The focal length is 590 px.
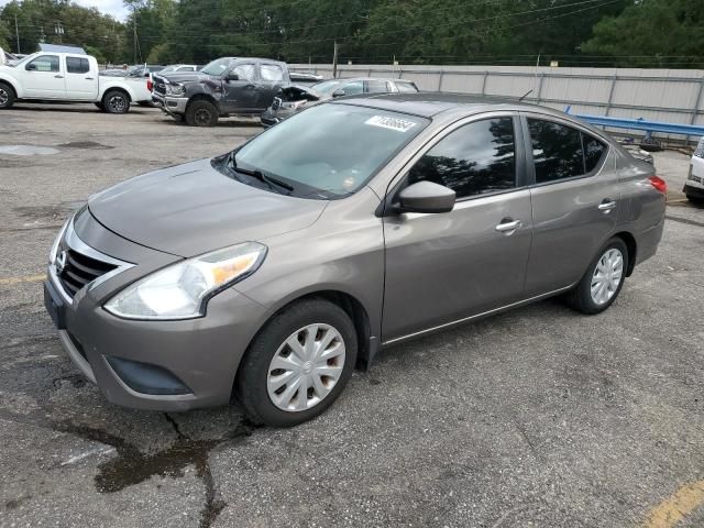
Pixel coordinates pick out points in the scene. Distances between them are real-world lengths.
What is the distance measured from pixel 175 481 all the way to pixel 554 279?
2.86 m

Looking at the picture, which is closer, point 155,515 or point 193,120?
point 155,515

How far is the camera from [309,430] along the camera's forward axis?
2.97m

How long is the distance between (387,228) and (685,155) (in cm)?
1781

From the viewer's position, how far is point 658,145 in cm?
1781

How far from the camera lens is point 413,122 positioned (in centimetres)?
349

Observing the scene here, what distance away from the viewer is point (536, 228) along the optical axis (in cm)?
383

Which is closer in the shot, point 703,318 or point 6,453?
point 6,453

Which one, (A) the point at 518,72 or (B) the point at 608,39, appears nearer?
(A) the point at 518,72

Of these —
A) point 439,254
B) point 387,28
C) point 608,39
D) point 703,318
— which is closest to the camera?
point 439,254

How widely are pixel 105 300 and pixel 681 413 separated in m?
3.19

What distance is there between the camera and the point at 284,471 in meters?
2.66

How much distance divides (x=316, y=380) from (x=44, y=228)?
14.0 feet

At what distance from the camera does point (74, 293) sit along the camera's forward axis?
2.71 metres

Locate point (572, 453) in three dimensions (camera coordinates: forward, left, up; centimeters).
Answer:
(297, -111, -96)

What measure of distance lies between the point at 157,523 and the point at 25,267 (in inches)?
129

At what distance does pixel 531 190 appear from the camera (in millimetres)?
3844

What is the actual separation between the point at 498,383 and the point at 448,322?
0.48m

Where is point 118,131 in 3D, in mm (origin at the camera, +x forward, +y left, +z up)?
(13969, 5533, 3138)

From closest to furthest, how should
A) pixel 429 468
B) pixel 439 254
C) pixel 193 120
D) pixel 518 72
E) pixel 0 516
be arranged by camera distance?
pixel 0 516
pixel 429 468
pixel 439 254
pixel 193 120
pixel 518 72

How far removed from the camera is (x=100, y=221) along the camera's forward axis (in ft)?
9.64

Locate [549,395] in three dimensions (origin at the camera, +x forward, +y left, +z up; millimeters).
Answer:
(3510, -1174, -782)

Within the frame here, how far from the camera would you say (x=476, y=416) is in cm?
322
